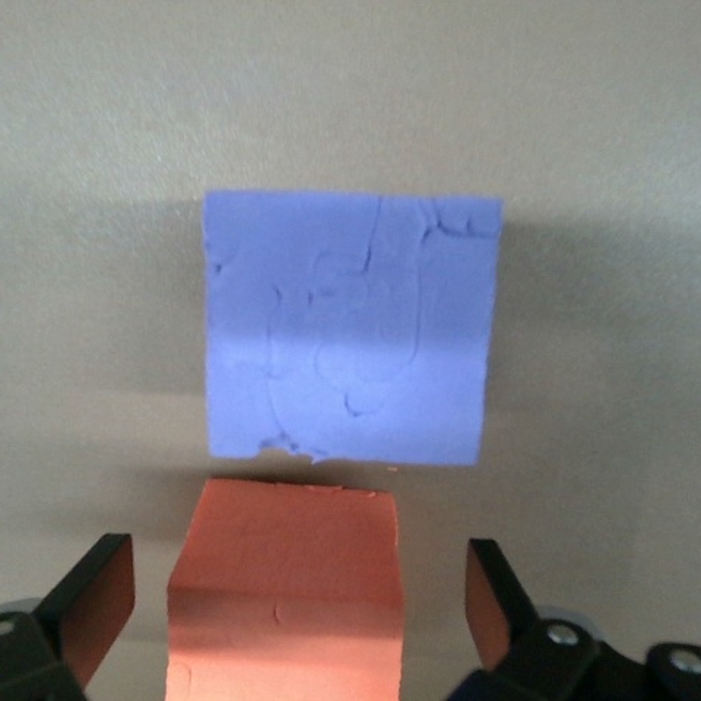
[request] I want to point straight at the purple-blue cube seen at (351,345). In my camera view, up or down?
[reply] Up.
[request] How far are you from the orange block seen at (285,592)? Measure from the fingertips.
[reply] ~2.7cm.
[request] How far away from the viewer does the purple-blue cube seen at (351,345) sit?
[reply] ~12.0cm.
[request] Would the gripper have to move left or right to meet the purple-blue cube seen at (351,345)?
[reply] Right.
